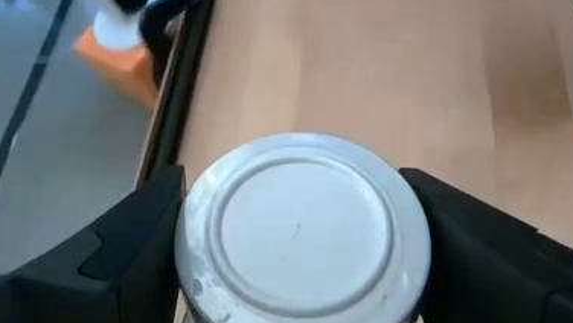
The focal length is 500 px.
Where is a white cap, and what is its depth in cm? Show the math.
Location: (305, 250)
Edges: (176, 254), (428, 254)
Size in pixels = 428 − 176 = 252 px
Actual size ≈ 4.3 cm
Depth = focal length × actual size ÷ size in pixels = 500 × 4.3 ÷ 252 = 8.5 cm
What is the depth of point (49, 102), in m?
1.967
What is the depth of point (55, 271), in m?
0.062
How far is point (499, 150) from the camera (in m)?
0.325
